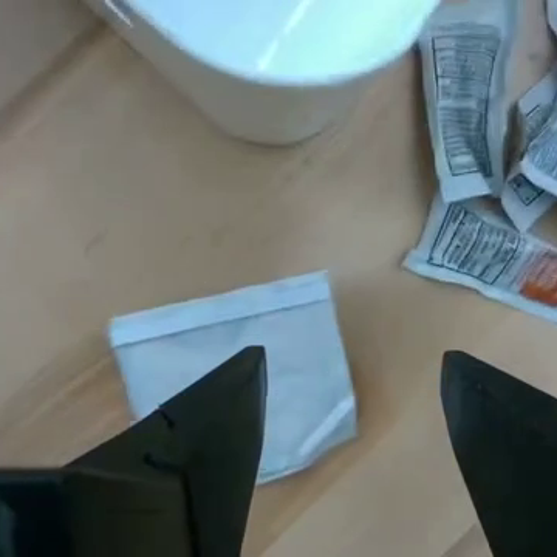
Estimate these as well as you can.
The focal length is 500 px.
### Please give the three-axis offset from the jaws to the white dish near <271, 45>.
left by 0.01 metres, up by 0.06 metres and back by 0.02 metres

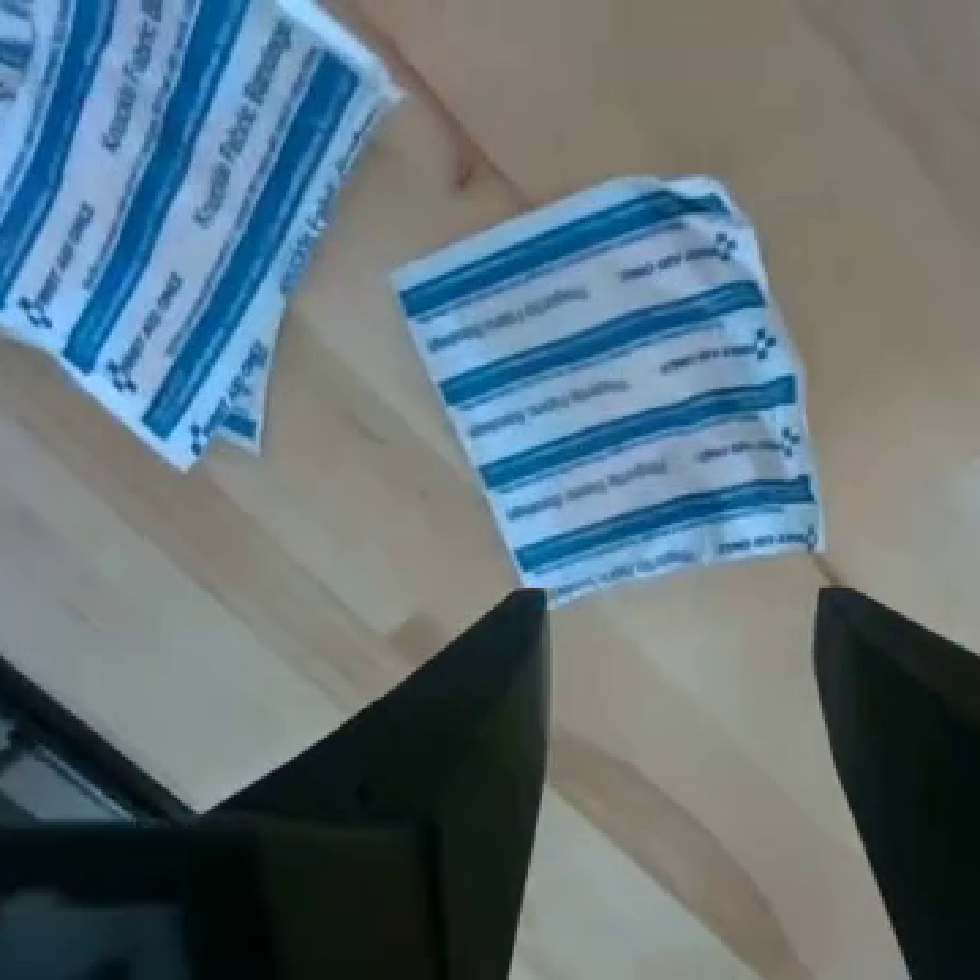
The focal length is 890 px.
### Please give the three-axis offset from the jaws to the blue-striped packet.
left by 0.01 metres, up by 0.02 metres and forward by 0.04 metres

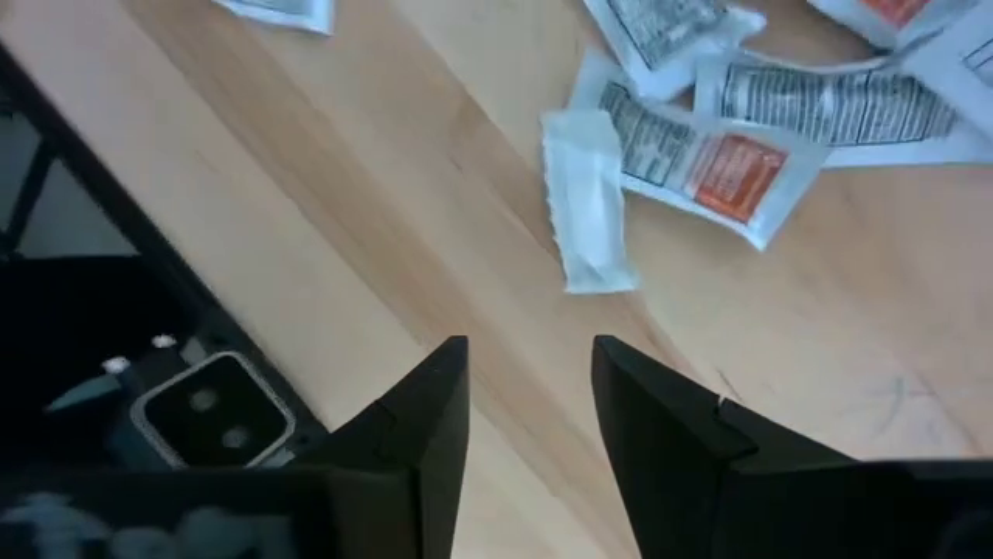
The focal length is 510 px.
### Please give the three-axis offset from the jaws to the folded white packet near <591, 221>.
right by 0.02 metres, up by 0.02 metres and forward by 0.05 metres

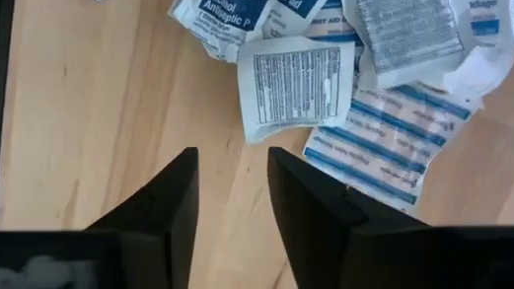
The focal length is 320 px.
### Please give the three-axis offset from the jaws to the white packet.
right by 0.03 metres, up by 0.02 metres and forward by 0.05 metres

